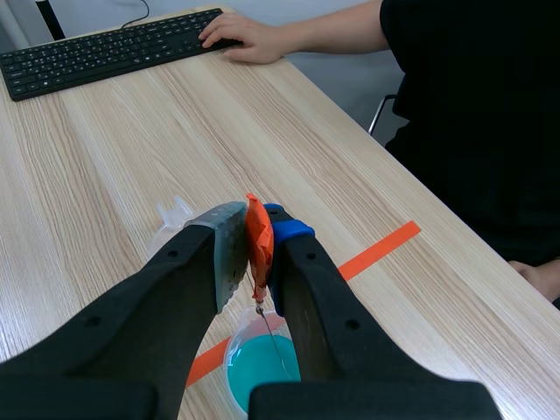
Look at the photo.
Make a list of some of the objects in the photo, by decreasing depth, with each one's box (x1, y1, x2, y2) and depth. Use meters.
1. black keyboard: [0, 9, 236, 101], 0.572 m
2. orange tape strip: [186, 221, 420, 387], 0.356 m
3. cup with teal liquid: [223, 306, 300, 418], 0.344 m

